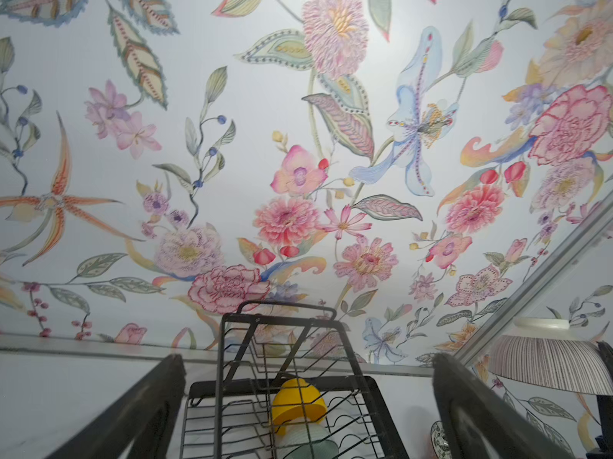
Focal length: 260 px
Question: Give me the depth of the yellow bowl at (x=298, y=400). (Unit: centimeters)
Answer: The depth is 46.9 cm.

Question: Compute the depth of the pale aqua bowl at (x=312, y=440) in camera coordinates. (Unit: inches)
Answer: It's 16.4 in away.

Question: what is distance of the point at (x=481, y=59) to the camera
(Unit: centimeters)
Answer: I'd say 39.8 cm.

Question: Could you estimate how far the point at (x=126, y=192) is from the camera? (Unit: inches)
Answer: Looks like 15.9 in.

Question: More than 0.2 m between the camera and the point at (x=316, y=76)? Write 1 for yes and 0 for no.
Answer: 1

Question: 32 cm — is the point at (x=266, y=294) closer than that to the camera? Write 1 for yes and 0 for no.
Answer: 0

